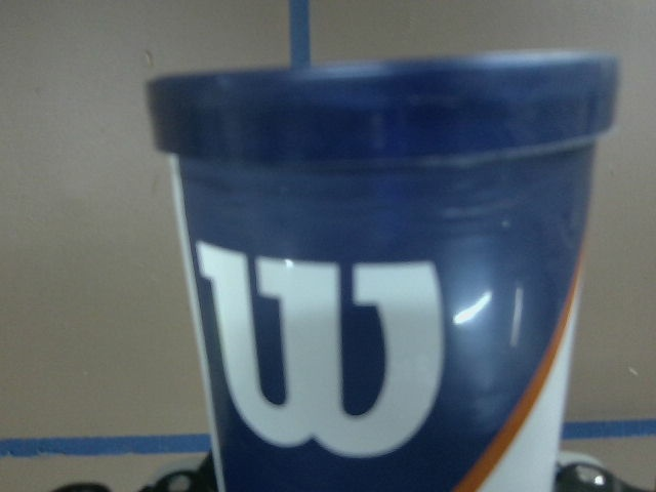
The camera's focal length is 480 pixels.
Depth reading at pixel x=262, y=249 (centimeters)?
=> 22.0 centimetres
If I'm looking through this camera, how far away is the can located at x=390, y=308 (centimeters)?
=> 22.2 centimetres
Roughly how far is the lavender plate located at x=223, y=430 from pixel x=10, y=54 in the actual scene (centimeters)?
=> not in this picture
